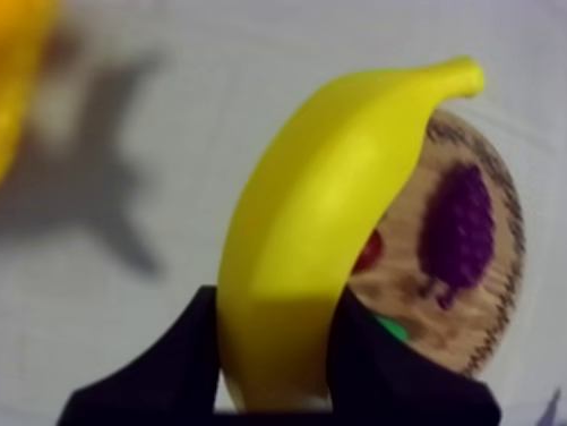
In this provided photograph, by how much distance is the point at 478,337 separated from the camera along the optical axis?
0.451 m

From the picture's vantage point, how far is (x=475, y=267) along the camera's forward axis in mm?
396

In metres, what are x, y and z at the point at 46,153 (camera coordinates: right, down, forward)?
(-0.191, -0.049, 0.316)

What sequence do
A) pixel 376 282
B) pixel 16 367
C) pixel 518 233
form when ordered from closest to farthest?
1. pixel 16 367
2. pixel 376 282
3. pixel 518 233

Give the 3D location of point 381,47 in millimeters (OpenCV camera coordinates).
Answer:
(100, -166, 410)

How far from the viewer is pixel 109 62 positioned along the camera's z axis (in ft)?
1.080

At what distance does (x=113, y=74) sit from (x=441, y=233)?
339mm

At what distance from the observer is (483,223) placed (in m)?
0.396

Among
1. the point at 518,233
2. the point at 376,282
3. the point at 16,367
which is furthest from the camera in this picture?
the point at 518,233

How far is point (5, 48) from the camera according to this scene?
0.925 ft

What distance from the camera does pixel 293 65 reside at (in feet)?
1.252

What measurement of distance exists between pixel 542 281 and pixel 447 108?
264 millimetres

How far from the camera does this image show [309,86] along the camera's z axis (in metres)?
0.388

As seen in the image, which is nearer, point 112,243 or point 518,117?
point 112,243

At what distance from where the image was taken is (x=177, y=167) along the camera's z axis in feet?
1.156

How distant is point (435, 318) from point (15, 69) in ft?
1.418

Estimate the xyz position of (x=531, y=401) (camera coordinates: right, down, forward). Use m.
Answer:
(0.346, 0.259, 0.496)

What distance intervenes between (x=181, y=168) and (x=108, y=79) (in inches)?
3.86

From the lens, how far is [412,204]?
0.427 meters

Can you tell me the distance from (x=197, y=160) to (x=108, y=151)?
0.075 m

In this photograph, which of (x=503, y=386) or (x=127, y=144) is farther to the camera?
(x=503, y=386)

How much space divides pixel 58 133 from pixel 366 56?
11.45 inches
